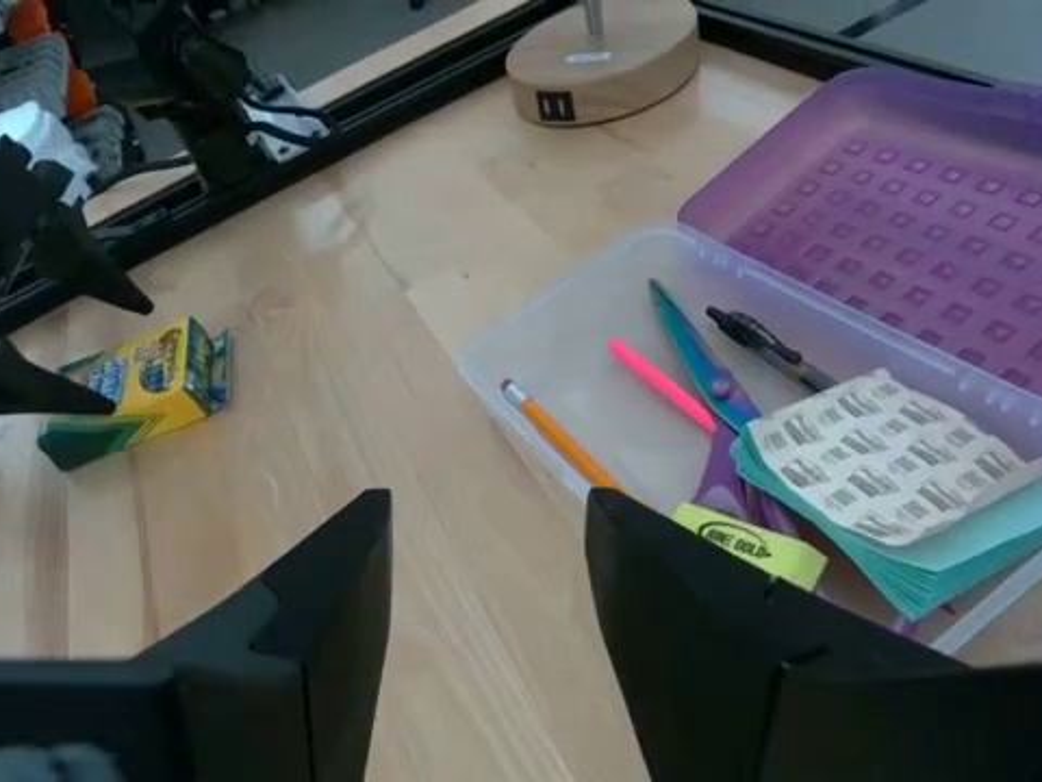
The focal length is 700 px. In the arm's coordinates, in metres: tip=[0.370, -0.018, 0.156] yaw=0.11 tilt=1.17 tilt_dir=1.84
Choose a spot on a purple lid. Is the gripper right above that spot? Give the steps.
Purple lid: at (938, 196)
Where the gripper would land: below the picture
Offset right in the picture ≈ 0.197 m
Offset up in the picture ≈ 0.243 m
Picture right, in the arm's axes = (cos(yaw), sin(yaw)) = (cos(0.11), sin(0.11)) = (0.994, 0.110)
Picture up, in the arm's axes = (-sin(yaw), cos(yaw)) = (-0.110, 0.994)
Move = offset right * picture right + offset up * picture up = 0.197 * (0.994, 0.110) + 0.243 * (-0.110, 0.994) = (0.169, 0.263) m
Goal = tip + move = (0.370, -0.018) + (0.169, 0.263) = (0.539, 0.245) m
Length of the move = sqrt(0.169^2 + 0.263^2) = 0.313 m
Lined up (within 0.02 m)? 0.313 >= 0.02, so no
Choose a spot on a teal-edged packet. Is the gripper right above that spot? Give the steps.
Teal-edged packet: at (884, 465)
Where the gripper would land: below the picture
Offset right in the picture ≈ 0.105 m
Offset up in the picture ≈ 0.087 m
Picture right, in the arm's axes = (cos(yaw), sin(yaw)) = (cos(0.11), sin(0.11)) = (0.994, 0.110)
Picture up, in the arm's axes = (-sin(yaw), cos(yaw)) = (-0.110, 0.994)
Move = offset right * picture right + offset up * picture up = 0.105 * (0.994, 0.110) + 0.087 * (-0.110, 0.994) = (0.095, 0.098) m
Goal = tip + move = (0.370, -0.018) + (0.095, 0.098) = (0.465, 0.080) m
Length of the move = sqrt(0.095^2 + 0.098^2) = 0.136 m
Lined up (within 0.02 m)? 0.136 >= 0.02, so no
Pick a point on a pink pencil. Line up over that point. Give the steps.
Pink pencil: at (656, 374)
Where the gripper would land: below the picture
Offset right in the picture ≈ 0.046 m
Offset up in the picture ≈ 0.168 m
Picture right, in the arm's axes = (cos(yaw), sin(yaw)) = (cos(0.11), sin(0.11)) = (0.994, 0.110)
Picture up, in the arm's axes = (-sin(yaw), cos(yaw)) = (-0.110, 0.994)
Move = offset right * picture right + offset up * picture up = 0.046 * (0.994, 0.110) + 0.168 * (-0.110, 0.994) = (0.027, 0.172) m
Goal = tip + move = (0.370, -0.018) + (0.027, 0.172) = (0.397, 0.154) m
Length of the move = sqrt(0.027^2 + 0.172^2) = 0.174 m
Already lined up (within 0.02 m)? 0.174 >= 0.02, so no
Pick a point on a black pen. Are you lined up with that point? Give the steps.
Black pen: at (765, 344)
Where the gripper would land: below the picture
Offset right in the picture ≈ 0.094 m
Offset up in the picture ≈ 0.172 m
Picture right, in the arm's axes = (cos(yaw), sin(yaw)) = (cos(0.11), sin(0.11)) = (0.994, 0.110)
Picture up, in the arm's axes = (-sin(yaw), cos(yaw)) = (-0.110, 0.994)
Move = offset right * picture right + offset up * picture up = 0.094 * (0.994, 0.110) + 0.172 * (-0.110, 0.994) = (0.075, 0.181) m
Goal = tip + move = (0.370, -0.018) + (0.075, 0.181) = (0.445, 0.163) m
Length of the move = sqrt(0.075^2 + 0.181^2) = 0.196 m
Lined up (within 0.02 m)? 0.196 >= 0.02, so no
